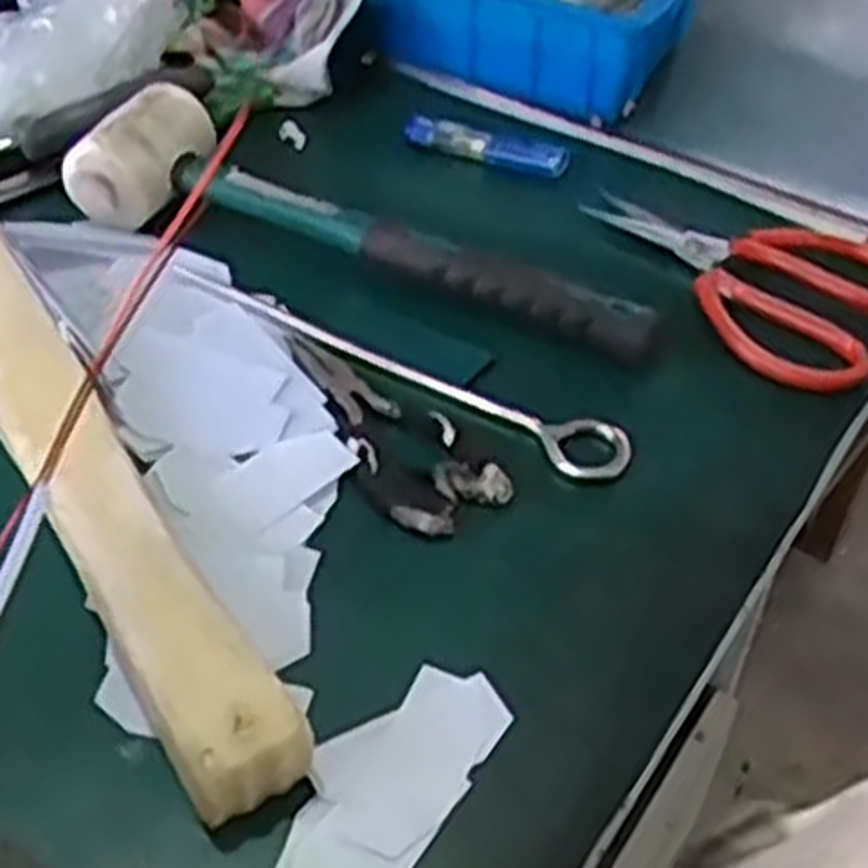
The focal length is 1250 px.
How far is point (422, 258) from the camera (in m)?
0.55
